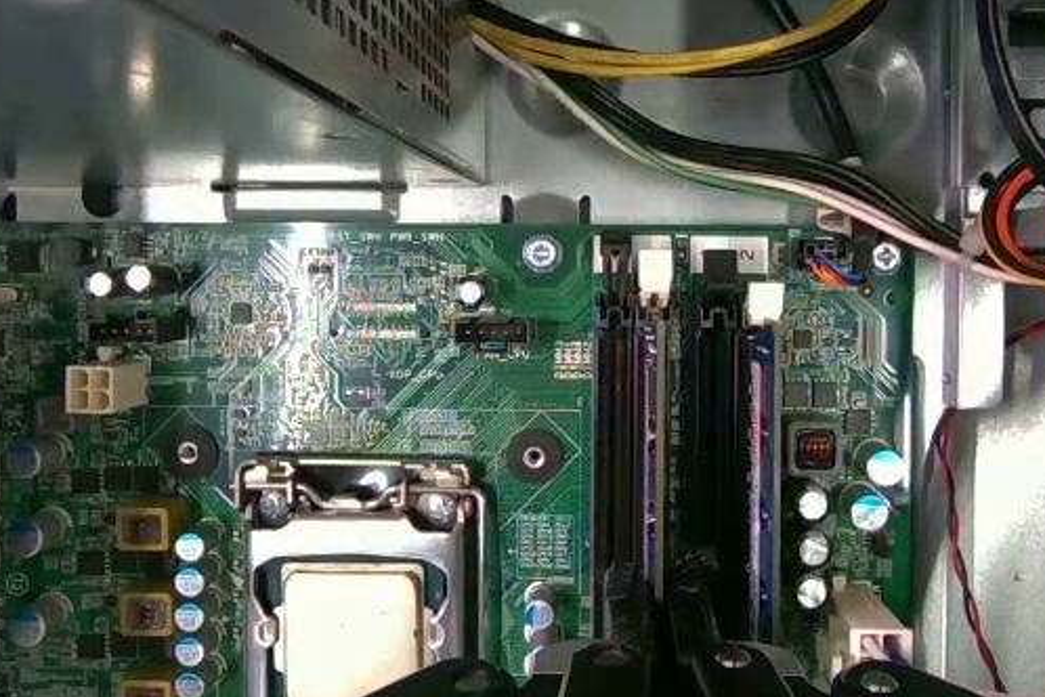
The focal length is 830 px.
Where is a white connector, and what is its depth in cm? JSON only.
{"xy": [114, 385], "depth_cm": 16.7}
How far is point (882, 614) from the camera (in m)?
0.159
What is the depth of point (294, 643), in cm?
17.3
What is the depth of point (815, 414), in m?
0.174
